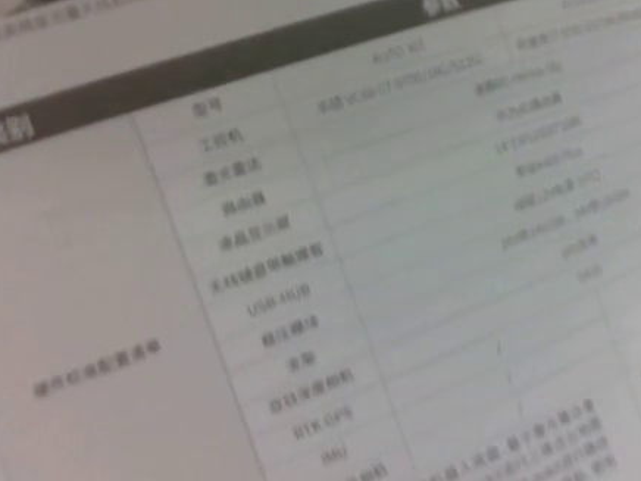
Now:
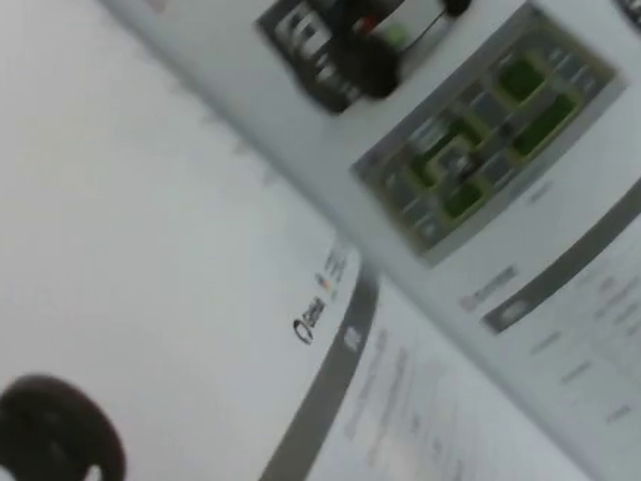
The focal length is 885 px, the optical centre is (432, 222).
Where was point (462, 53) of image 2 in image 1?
out of view
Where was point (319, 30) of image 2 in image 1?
out of view
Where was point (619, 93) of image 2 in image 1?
out of view
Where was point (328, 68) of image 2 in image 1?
out of view
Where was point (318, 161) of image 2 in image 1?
out of view
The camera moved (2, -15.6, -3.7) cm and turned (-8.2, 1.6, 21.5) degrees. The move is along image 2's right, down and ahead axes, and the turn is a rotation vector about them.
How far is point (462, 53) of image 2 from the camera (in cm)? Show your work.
In image 1: out of view, so can't triangulate
Depth by eye ≈ 27.3 cm
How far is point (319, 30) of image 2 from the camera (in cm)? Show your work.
In image 1: out of view, so can't triangulate
Depth by eye ≈ 26.8 cm
